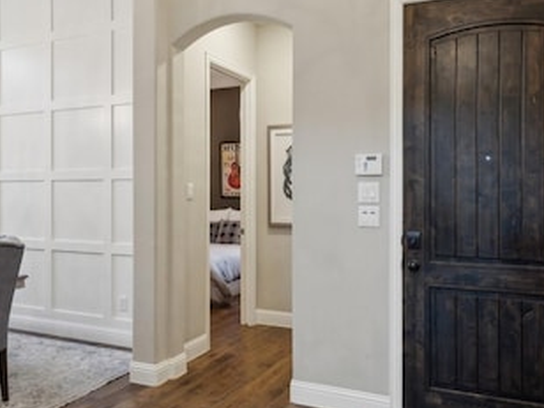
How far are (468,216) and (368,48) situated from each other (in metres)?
1.07

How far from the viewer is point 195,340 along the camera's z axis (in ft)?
13.6

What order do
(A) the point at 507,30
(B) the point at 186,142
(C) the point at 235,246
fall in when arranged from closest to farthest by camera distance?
(A) the point at 507,30 < (B) the point at 186,142 < (C) the point at 235,246

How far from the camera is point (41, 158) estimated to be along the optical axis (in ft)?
15.5

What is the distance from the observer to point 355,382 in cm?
317

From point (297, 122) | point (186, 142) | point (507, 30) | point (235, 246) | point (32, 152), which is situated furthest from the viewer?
point (235, 246)

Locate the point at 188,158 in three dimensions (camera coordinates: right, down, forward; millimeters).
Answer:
(-627, -344, 3994)

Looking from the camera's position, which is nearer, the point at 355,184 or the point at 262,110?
the point at 355,184

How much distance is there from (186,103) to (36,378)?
2.18 m

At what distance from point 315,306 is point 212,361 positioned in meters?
1.21

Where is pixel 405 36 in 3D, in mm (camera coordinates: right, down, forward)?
(726, -920, 2967)

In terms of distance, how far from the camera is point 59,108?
460 cm

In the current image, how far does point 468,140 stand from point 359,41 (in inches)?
32.5

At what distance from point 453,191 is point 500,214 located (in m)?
0.26

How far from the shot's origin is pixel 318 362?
3.26m

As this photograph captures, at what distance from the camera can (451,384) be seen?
2942 millimetres

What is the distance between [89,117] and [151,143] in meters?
1.21

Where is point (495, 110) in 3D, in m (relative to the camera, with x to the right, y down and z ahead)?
(1.13, -0.48, 2.77)

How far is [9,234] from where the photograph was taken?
492 cm

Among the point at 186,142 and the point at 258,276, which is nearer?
the point at 186,142

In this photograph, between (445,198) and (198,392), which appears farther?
(198,392)

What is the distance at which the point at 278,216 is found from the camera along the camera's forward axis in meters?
5.10

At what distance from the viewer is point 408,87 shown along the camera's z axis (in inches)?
117
